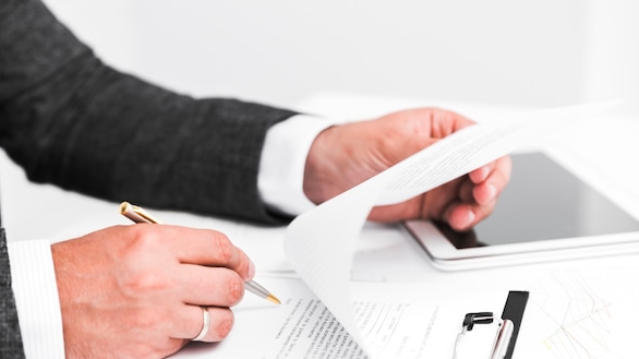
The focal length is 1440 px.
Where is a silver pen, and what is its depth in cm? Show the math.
Position in the image: (151, 219)
Endpoints: (121, 203), (279, 303)
Size in pixels = sqrt((279 - 121)**2 + (303 - 203)**2) = 187 px
True size ~ 10.5 cm
Distance = focal length * true size / size in pixels = 1440 * 10.5 / 187 = 80.9 cm
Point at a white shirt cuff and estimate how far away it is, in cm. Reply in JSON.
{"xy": [37, 304], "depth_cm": 75.7}
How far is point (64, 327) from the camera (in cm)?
76.3
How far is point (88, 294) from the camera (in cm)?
77.4
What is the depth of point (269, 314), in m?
0.816
